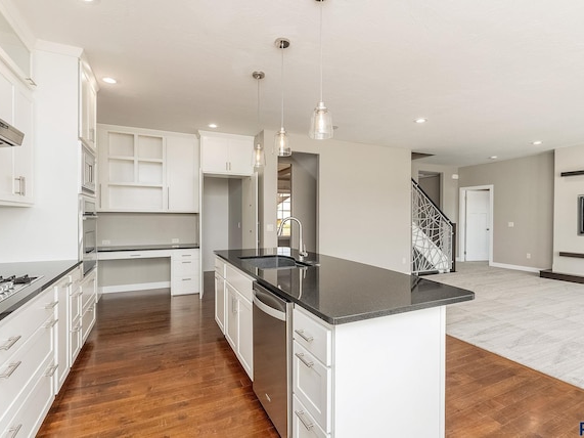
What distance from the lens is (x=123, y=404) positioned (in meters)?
2.09

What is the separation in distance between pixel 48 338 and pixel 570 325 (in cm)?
499

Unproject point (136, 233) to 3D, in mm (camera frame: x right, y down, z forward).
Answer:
(-2642, 252, 5219)

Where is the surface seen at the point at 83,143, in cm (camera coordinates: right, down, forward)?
(-184, -66, 272)

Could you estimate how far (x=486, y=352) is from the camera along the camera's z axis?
281 cm

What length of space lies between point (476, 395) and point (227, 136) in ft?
15.2

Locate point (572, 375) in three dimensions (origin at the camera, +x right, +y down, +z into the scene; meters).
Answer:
(2.25, 1.25, 2.40)

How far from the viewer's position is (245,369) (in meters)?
2.32

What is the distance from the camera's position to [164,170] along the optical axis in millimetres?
5076

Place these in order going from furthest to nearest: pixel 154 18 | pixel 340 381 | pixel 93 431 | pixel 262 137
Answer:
pixel 262 137 > pixel 154 18 > pixel 93 431 > pixel 340 381

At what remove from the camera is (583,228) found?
571 cm

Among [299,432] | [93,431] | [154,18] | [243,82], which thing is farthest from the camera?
[243,82]

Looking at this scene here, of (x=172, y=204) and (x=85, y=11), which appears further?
(x=172, y=204)

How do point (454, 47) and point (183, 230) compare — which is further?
point (183, 230)

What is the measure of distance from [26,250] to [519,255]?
8.84 metres

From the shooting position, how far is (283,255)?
301cm

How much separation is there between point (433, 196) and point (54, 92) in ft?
29.1

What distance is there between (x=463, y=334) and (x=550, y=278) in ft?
14.5

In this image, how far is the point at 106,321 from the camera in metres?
3.67

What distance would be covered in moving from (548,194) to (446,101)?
467cm

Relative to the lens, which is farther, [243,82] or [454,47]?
[243,82]

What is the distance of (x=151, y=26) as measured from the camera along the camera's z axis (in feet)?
7.58

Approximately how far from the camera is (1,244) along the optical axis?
244cm
